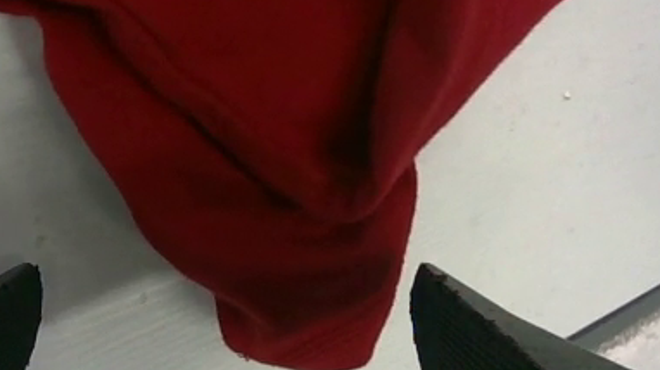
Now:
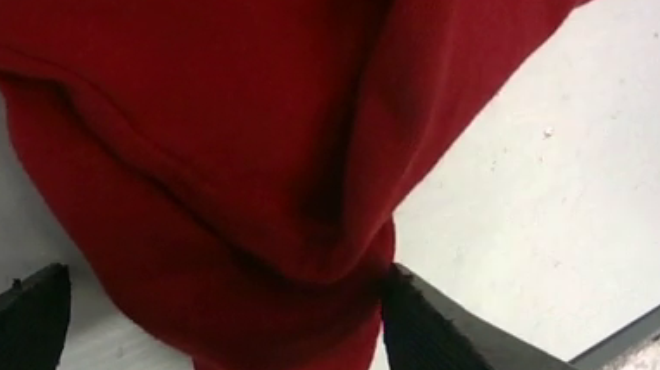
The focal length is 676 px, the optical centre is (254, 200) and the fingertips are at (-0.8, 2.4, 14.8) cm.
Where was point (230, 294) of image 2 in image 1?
[256, 231]
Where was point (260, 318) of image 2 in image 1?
[285, 255]
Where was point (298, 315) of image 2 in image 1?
[322, 253]
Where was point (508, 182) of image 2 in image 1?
[525, 144]
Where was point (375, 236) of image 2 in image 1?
[399, 179]
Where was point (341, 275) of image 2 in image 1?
[365, 214]
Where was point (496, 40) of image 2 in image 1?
out of view
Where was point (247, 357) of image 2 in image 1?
[270, 299]
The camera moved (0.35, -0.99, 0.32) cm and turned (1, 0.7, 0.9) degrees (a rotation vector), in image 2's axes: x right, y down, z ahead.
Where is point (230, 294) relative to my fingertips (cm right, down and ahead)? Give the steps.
Same point in image 1: (256, 231)
Lens distortion: small
Corrected for the turn = (256, 231) rotated by (-1, -0.7, -0.9) degrees = (248, 243)
Parallax in y = 243 - 294 = -51 px
Pixels from centre = 243 - 200 = 43 px
Depth = (focal length * move down - pixels from centre * move ahead) / parallax = (676 * (-0.99) - 43 * 0.32) / (-51) = (-669.24 - 13.76) / (-51) = -683 / (-51) = 13.4 cm
Right of the camera = (x - centre x) * depth / focal length = (230 - 254) * 13.4 / 676 = -0.5 cm
Down from the camera = (y - centre y) * depth / focal length = (294 - 200) * 13.4 / 676 = 1.9 cm
From the fingertips = (right, down, depth) - fingertips = (-0.5, 1.9, 13.4) - (-0.8, 2.4, 14.8) = (0.3, -0.5, -1.4) cm
Between the fingers? maybe
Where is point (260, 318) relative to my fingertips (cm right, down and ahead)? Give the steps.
Same point in image 1: (285, 255)
Lens distortion: small
Corrected for the turn = (285, 255) rotated by (-1, -0.7, -0.9) degrees = (278, 266)
Parallax in y = 266 - 318 = -52 px
Pixels from centre = 266 - 200 = 66 px
Depth = (focal length * move down - pixels from centre * move ahead) / parallax = (676 * (-0.99) - 66 * 0.32) / (-52) = (-669.24 - 21.12) / (-52) = -690.36 / (-52) = 13.3 cm
Right of the camera = (x - centre x) * depth / focal length = (260 - 254) * 13.3 / 676 = 0.1 cm
Down from the camera = (y - centre y) * depth / focal length = (318 - 200) * 13.3 / 676 = 2.3 cm
From the fingertips = (right, down, depth) - fingertips = (0.1, 2.3, 13.3) - (-0.8, 2.4, 14.8) = (0.9, -0.1, -1.5) cm
Between the fingers? maybe
